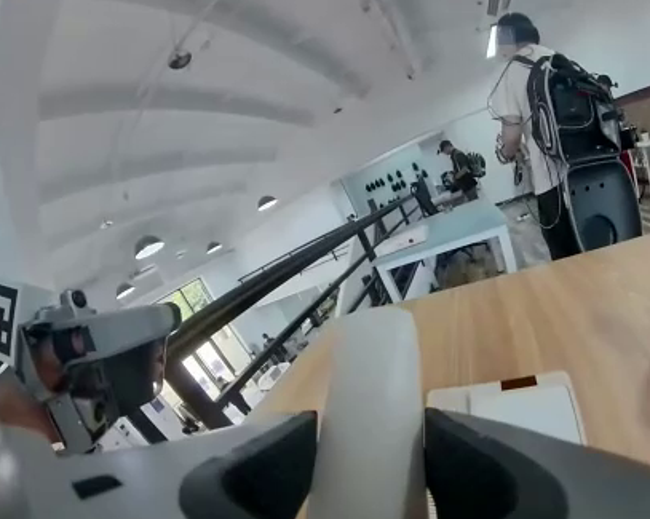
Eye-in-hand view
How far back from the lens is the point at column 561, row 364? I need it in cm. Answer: 21.4
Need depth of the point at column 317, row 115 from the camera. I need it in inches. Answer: 228.2
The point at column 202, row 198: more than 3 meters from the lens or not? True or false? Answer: true
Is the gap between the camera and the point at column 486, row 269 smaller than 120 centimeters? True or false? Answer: false
